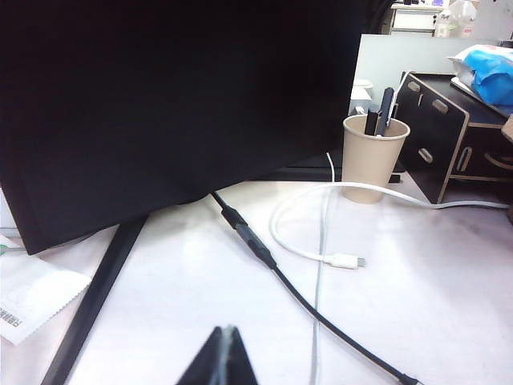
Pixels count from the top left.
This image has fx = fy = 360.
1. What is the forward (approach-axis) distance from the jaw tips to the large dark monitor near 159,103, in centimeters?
23.0
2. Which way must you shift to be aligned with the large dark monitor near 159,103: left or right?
left
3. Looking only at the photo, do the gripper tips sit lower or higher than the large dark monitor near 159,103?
lower
